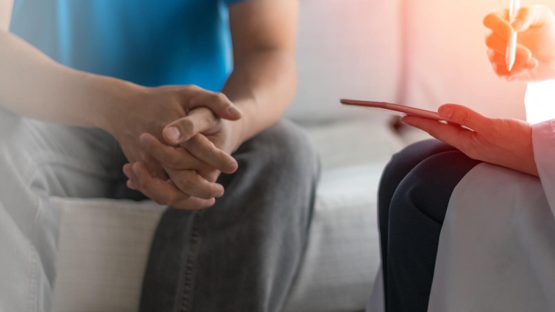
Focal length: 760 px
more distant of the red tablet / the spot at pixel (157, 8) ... The spot at pixel (157, 8)
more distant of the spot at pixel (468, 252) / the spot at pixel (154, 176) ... The spot at pixel (154, 176)
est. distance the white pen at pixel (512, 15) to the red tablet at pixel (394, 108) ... 27 cm
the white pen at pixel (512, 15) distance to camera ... 111 cm
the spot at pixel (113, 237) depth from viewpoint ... 125 cm
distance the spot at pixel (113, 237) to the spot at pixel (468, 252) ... 61 cm
